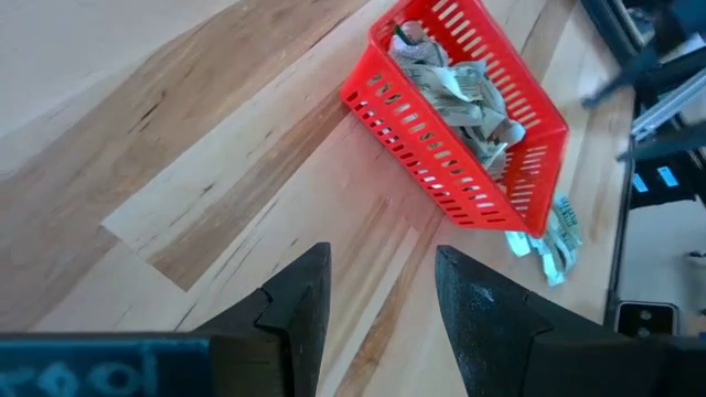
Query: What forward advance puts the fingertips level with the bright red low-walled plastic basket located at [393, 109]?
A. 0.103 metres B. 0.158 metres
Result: A.
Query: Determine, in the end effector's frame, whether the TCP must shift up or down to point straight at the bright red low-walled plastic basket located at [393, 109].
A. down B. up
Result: B.
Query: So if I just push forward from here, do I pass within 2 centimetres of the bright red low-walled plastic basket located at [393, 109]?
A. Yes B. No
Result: B.
